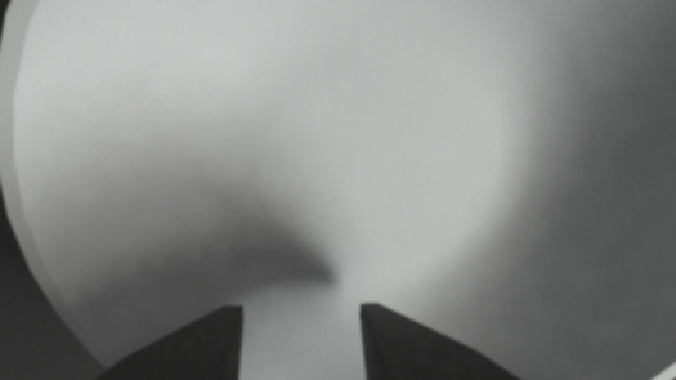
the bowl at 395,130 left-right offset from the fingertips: Right by 2.0 centimeters.
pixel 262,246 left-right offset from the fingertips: Left by 0.9 centimeters.
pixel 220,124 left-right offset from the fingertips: Left by 1.7 centimeters.
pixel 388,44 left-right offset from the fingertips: Right by 1.7 centimeters.
